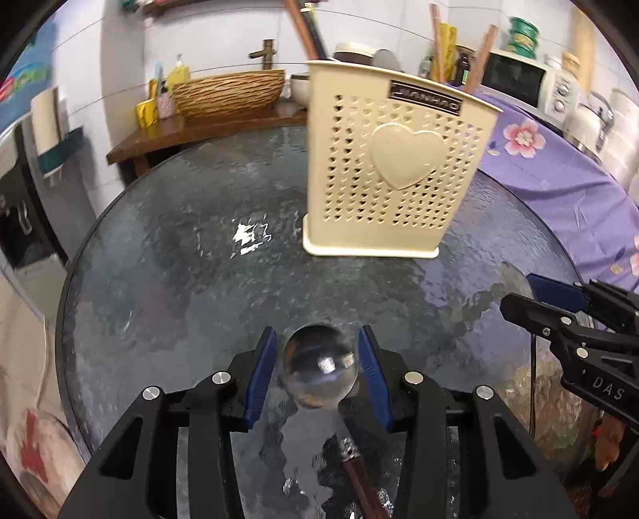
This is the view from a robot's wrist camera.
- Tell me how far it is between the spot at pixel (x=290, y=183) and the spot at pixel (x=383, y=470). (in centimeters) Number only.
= 32.1
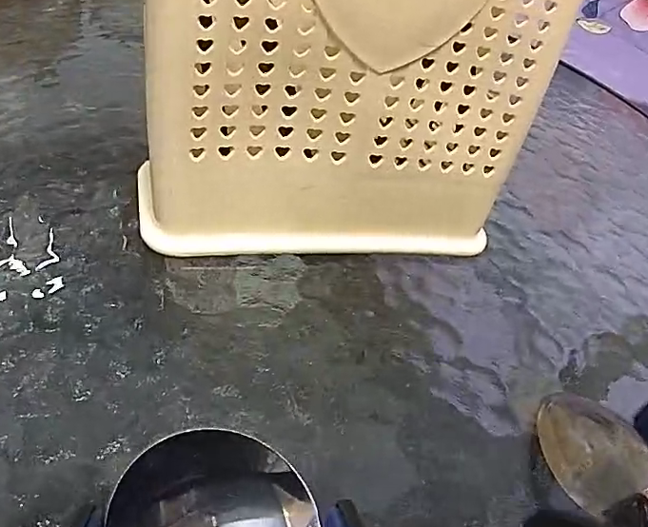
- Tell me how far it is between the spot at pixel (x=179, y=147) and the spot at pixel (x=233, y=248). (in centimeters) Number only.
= 4.3
